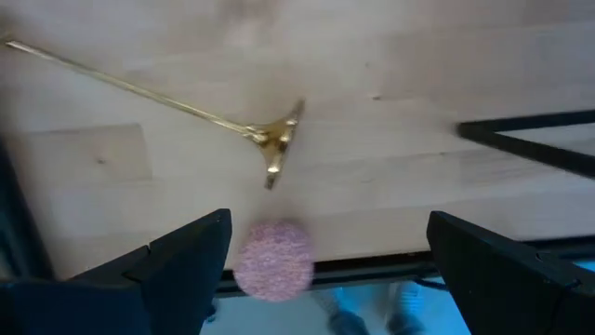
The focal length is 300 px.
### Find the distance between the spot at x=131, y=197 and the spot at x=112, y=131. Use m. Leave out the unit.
0.057

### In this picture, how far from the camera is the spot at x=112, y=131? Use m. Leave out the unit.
0.237

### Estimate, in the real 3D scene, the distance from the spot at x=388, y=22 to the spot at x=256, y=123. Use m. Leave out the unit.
0.125

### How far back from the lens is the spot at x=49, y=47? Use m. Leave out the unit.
0.217

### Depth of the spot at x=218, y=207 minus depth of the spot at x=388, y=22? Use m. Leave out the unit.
0.039

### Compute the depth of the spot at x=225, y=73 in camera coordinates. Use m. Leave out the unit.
0.228

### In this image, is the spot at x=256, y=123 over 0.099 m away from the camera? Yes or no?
yes

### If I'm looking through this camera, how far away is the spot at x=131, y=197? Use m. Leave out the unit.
0.255

